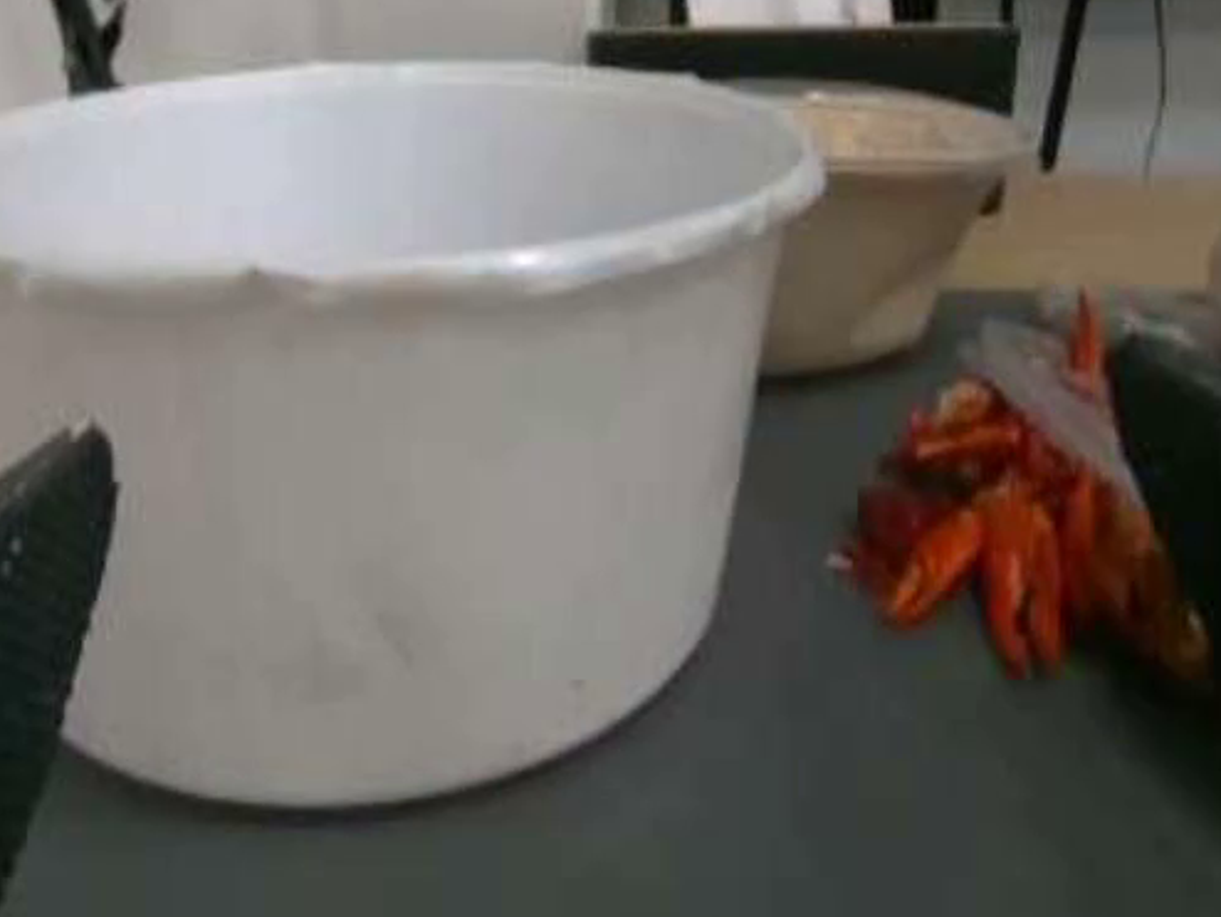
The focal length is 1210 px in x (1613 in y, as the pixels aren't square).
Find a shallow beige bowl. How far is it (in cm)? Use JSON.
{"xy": [910, 159], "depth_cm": 39.7}
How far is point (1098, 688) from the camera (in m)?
0.275
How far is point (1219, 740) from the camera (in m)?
0.256
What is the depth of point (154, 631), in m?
0.231
